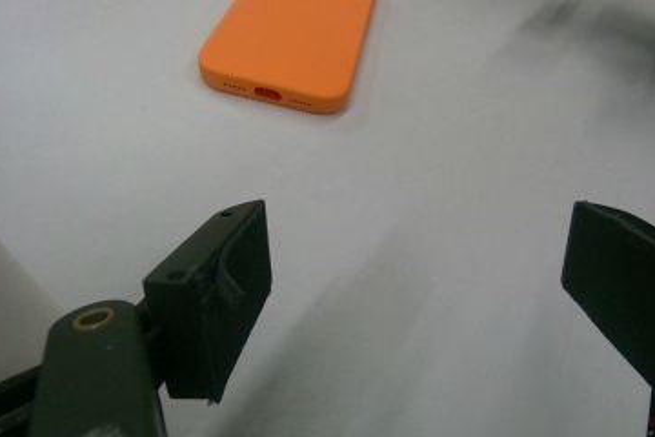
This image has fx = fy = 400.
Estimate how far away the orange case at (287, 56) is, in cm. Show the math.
Physical span ≈ 8.0 cm
Edges: (201, 56), (359, 56)
Span in the image = 359 − 201 = 158 px
Depth = focal length × physical span ÷ span in the image = 400 × 8.0 ÷ 158 = 20.3 cm
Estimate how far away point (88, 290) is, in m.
0.128
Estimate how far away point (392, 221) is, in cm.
16.9
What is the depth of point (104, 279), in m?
0.131
